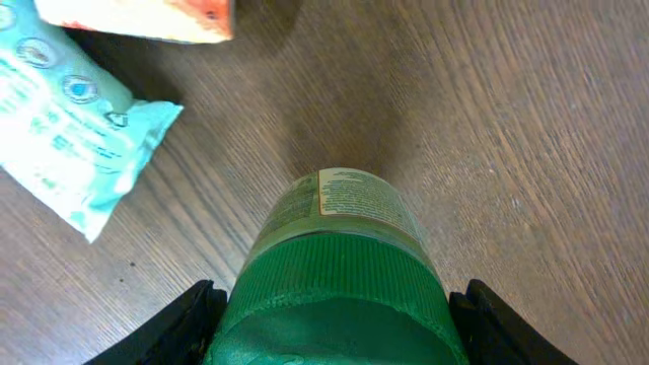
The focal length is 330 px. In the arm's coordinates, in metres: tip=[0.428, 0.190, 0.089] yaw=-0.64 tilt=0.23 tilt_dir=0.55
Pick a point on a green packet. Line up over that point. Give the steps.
Green packet: pixel (82, 133)
Going straight down, the gripper lands at: (307, 206)
Offset right in the image ≈ -0.096 m
Offset up in the image ≈ 0.043 m
Image right, in the arm's axes = (cos(yaw), sin(yaw)) = (cos(-0.64), sin(-0.64)) = (0.802, -0.597)
Image up, in the arm's axes = (-sin(yaw), cos(yaw)) = (0.597, 0.802)
Move = offset right × image right + offset up × image up = -0.096 × (0.802, -0.597) + 0.043 × (0.597, 0.802) = (-0.051, 0.092) m
New position = tip + move = (0.428, 0.190) + (-0.051, 0.092) = (0.377, 0.282) m
Distance to move = √((-0.051)² + 0.092²) = 0.105 m
Already lined up (within 0.02 m)? 0.105 ≥ 0.02, so no
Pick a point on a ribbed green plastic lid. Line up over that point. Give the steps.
Ribbed green plastic lid: pixel (339, 300)
Going straight down, the gripper lands at: (307, 206)
Offset right in the image ≈ 0.002 m
Offset up in the image ≈ 0.018 m (as if seen from straight overhead; perspective puts the point's pixel below the landing spot)
Image right, in the arm's axes = (cos(yaw), sin(yaw)) = (cos(-0.64), sin(-0.64)) = (0.802, -0.597)
Image up, in the arm's axes = (-sin(yaw), cos(yaw)) = (0.597, 0.802)
Move = offset right × image right + offset up × image up = 0.002 × (0.802, -0.597) + 0.018 × (0.597, 0.802) = (0.012, 0.013) m
New position = tip + move = (0.428, 0.190) + (0.012, 0.013) = (0.440, 0.203) m
Distance to move = √(0.012² + 0.013²) = 0.018 m
Already lined up (within 0.02 m)? 0.018 < 0.02, so yes
